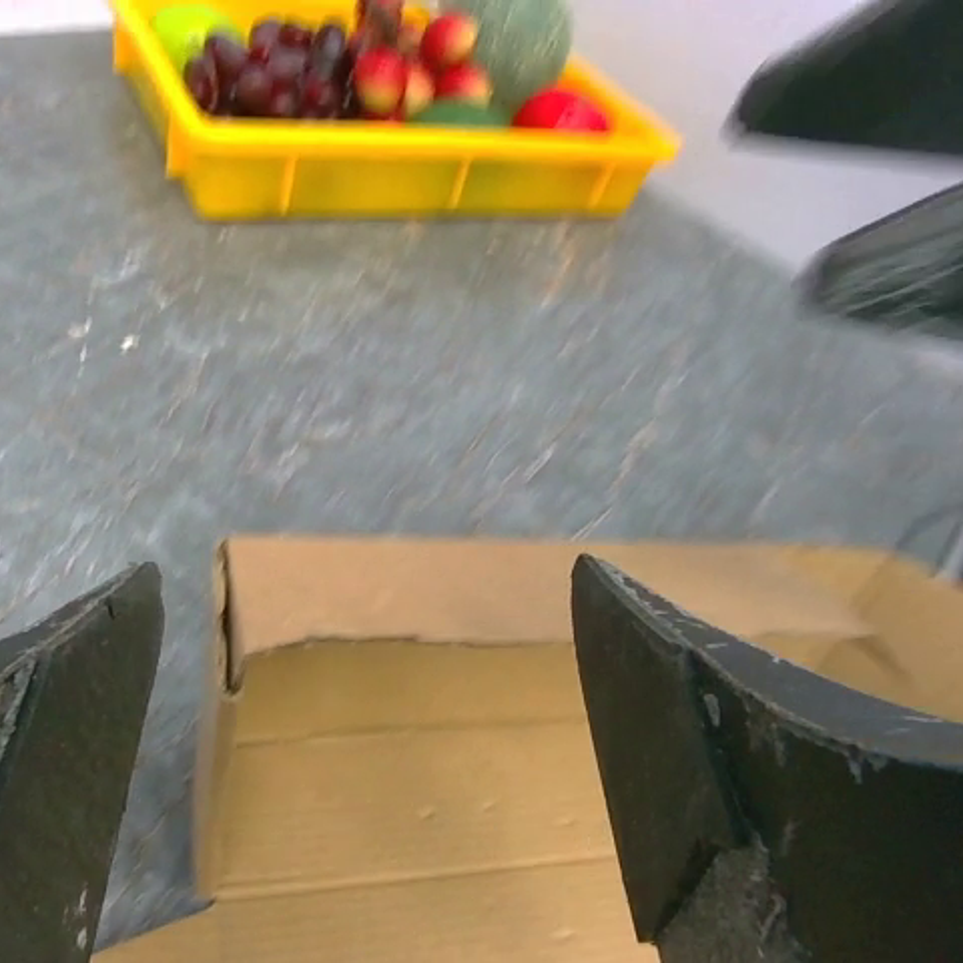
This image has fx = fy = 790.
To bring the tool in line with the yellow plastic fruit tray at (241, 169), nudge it left.
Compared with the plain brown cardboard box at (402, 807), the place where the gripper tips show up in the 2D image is higher.
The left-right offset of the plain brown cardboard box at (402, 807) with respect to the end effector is 11 millimetres right.
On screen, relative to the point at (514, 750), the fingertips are higher.
